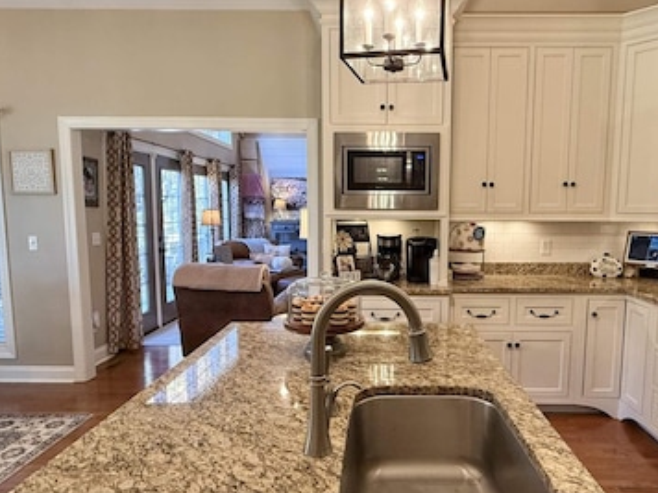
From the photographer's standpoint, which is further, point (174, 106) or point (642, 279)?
point (174, 106)

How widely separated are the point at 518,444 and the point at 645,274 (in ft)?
9.74

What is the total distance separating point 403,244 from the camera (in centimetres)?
358

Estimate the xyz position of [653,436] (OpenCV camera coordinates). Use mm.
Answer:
(1997, 1172, 2785)

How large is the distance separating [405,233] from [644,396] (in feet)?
6.20

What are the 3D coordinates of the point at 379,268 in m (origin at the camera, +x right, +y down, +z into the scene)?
(0.37, 0.16, 3.44)

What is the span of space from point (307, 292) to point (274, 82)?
7.56ft

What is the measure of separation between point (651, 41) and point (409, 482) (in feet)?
10.6

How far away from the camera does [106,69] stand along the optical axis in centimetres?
394

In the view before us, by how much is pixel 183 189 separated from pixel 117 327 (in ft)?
8.84

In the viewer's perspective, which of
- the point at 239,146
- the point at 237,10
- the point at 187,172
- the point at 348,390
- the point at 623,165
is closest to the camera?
the point at 348,390

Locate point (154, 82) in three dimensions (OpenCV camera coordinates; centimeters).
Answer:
(-128, -123, 390)

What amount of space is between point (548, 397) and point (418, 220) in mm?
1517

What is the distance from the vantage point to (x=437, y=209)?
3.23 meters

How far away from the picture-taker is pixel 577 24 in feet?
10.5

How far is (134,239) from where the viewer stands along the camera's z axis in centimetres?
521

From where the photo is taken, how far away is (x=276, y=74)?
3768 mm

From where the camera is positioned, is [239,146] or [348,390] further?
[239,146]

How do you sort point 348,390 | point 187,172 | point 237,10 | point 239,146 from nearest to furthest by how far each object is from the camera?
point 348,390, point 237,10, point 187,172, point 239,146

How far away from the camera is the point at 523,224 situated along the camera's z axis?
3.61 metres

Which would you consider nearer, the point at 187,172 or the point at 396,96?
the point at 396,96

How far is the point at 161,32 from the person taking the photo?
12.7ft

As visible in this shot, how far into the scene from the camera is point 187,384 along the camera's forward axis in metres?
1.43
